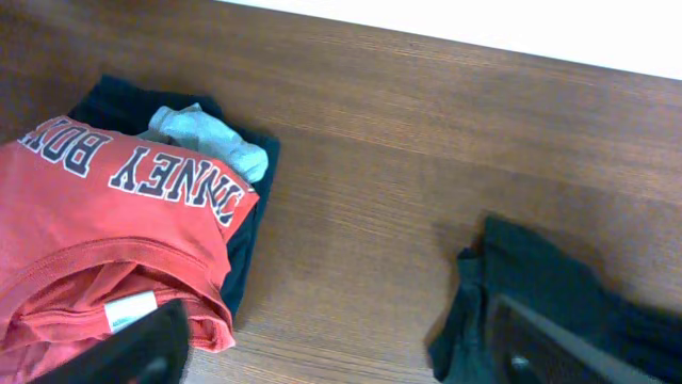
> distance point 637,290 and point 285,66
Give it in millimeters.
Approx. 480 millimeters.
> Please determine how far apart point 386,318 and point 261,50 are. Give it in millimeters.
Approx. 358 millimeters.
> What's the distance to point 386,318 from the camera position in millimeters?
Approx. 386 millimeters.
